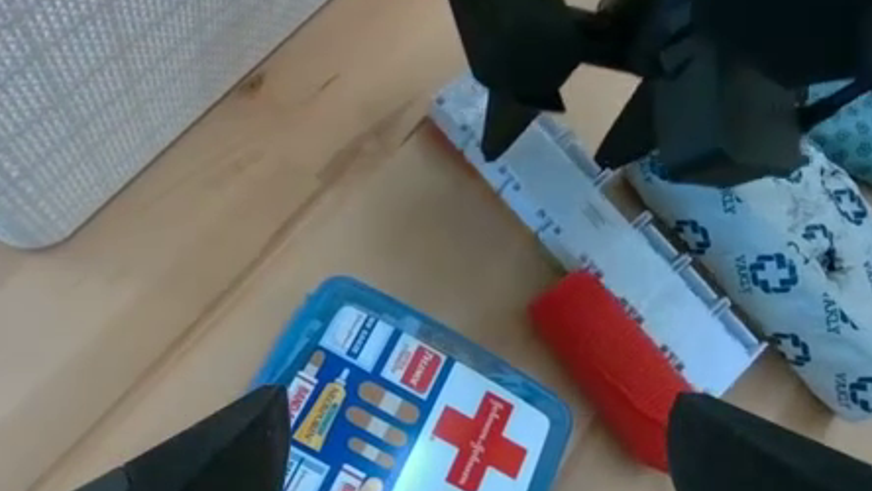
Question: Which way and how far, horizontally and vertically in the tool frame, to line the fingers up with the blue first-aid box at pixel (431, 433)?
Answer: 0.7 cm left; 9.1 cm down

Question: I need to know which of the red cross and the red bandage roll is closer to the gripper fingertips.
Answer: The red cross

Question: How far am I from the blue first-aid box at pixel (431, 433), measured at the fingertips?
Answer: 16.8 cm

